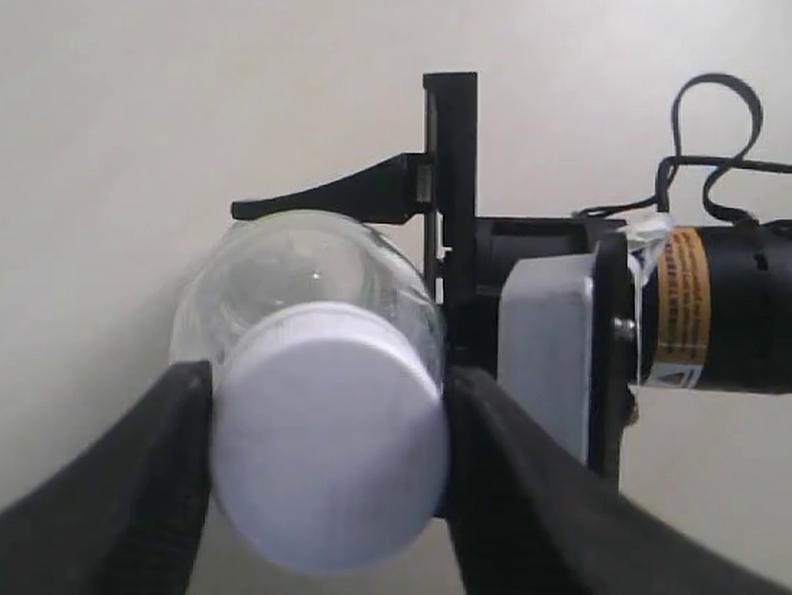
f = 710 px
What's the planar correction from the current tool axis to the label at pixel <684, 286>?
It's 10.7 cm to the right and 2.1 cm down.
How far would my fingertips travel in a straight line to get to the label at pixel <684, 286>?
Estimated at 14.6 cm.
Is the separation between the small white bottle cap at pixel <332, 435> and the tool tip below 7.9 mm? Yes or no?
no
